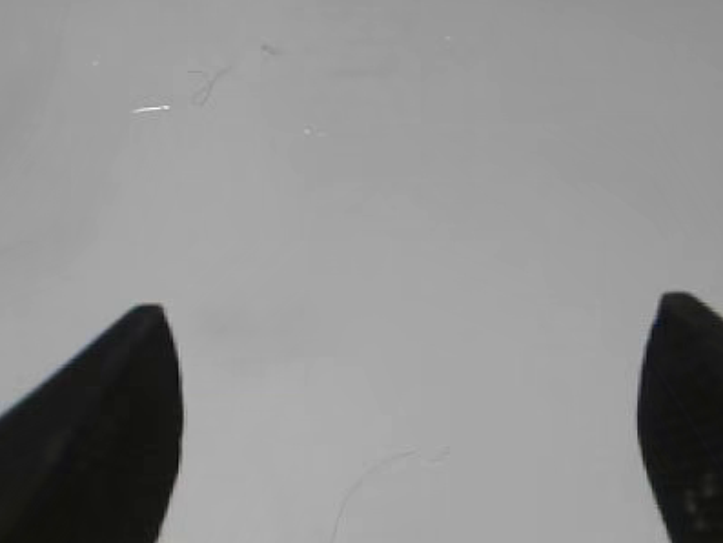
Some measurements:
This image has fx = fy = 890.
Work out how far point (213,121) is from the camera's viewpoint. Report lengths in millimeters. roughly 425 mm
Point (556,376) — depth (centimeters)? roughly 34.2 cm
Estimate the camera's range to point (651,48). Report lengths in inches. roughly 17.2 in
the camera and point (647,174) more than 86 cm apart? no
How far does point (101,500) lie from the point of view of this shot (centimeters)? roughly 9.7 cm
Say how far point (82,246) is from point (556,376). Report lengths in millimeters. roughly 204 mm
